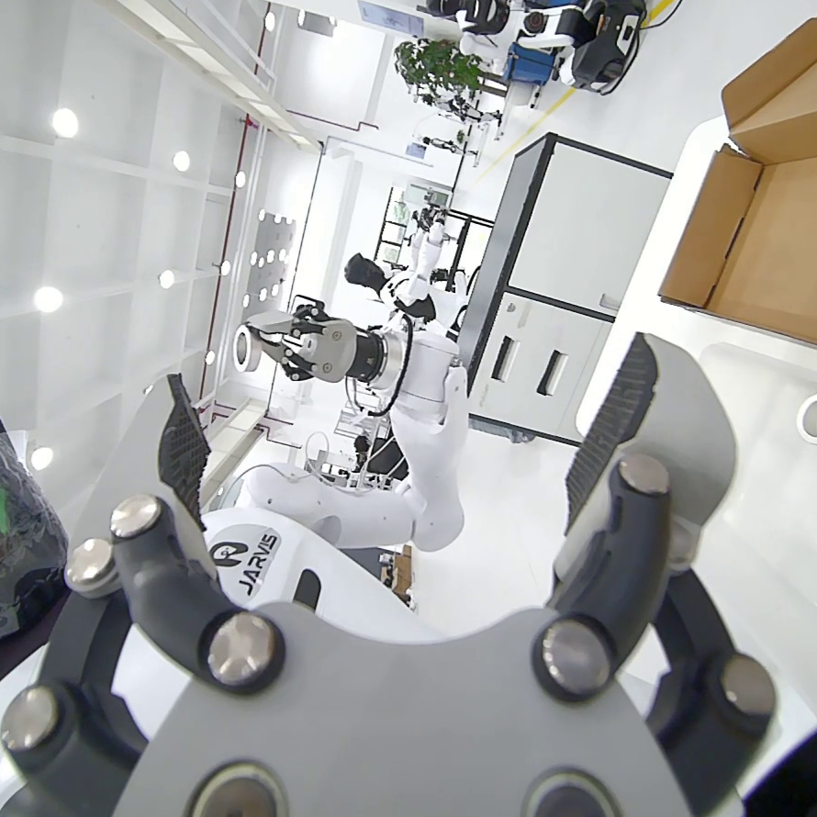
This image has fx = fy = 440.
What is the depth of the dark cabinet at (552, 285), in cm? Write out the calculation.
Physical size ≈ 76.6 cm
Edge pixels: (505, 428), (598, 149)
Apparent size = √((598 - 505)² + (428 - 149)²) = 294 px
Distance = focal length · physical size / apparent size = 440 · 76.6 / 294 = 114.6 cm
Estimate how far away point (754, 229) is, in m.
0.547
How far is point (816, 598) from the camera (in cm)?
35.6
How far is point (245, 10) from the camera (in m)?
4.708
